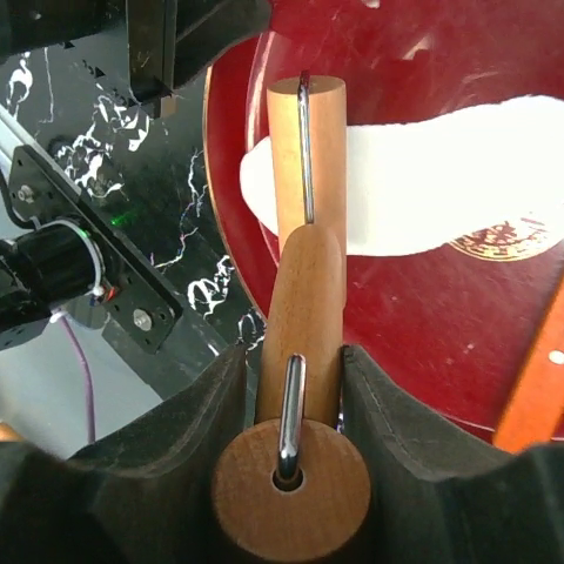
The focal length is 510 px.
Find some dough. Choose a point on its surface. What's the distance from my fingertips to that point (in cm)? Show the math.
Where the fingertips would meet: at (274, 347), depth ≈ 14.9 cm
Dough: at (451, 173), depth ≈ 23.9 cm
Forward = object depth - fingertip depth = 23.9 - 14.9 = 9.0 cm
Right of the fingertips ≈ 7.8 cm
Down from the fingertips ≈ -7.1 cm
Distance = √(forward² + right² + down²) = √(9.0² + 7.8² + (-7.1)²) = 13.9 cm
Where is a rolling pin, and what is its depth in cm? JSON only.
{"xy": [288, 496], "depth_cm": 8.6}
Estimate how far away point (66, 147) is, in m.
0.392
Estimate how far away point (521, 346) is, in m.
0.259
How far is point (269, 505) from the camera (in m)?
0.085
